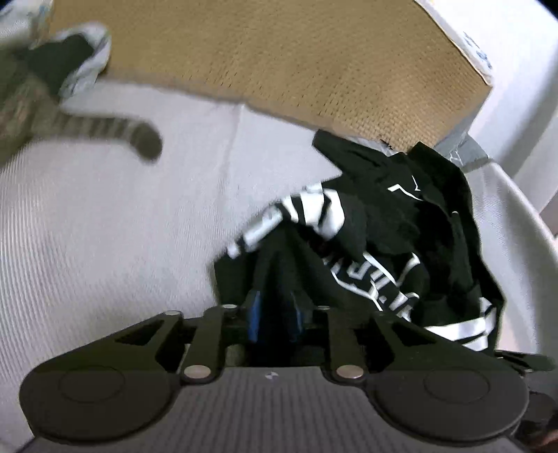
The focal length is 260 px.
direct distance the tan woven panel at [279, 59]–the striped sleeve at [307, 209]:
38.4 cm
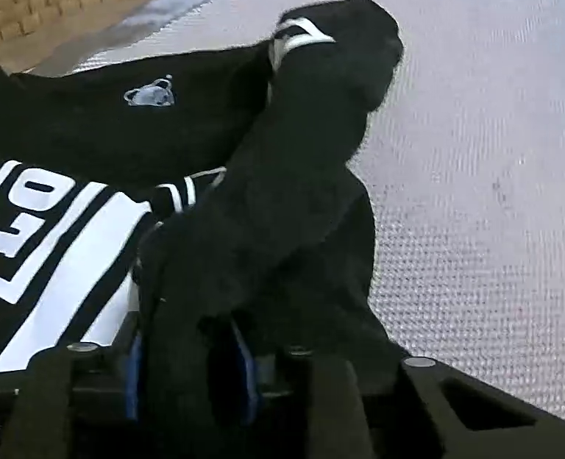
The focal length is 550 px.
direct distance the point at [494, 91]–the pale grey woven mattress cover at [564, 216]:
10.3 cm
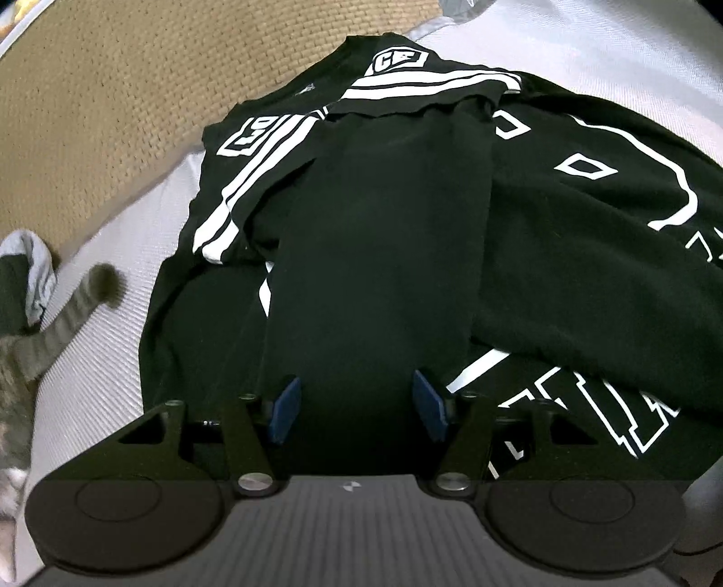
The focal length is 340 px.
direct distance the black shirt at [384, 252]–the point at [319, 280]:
3.5 cm
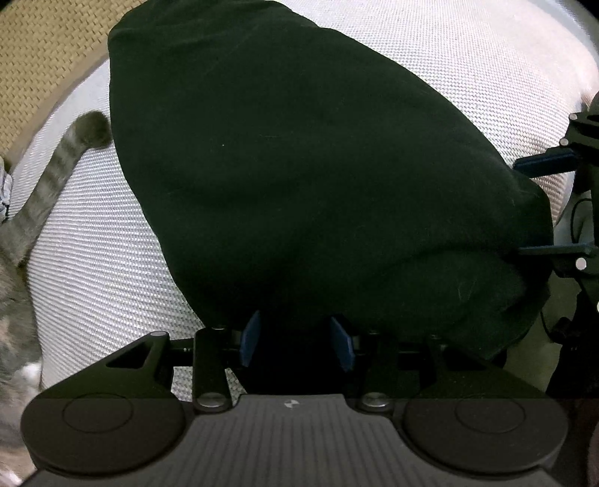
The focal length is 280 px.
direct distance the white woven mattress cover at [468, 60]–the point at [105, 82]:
43.2 cm
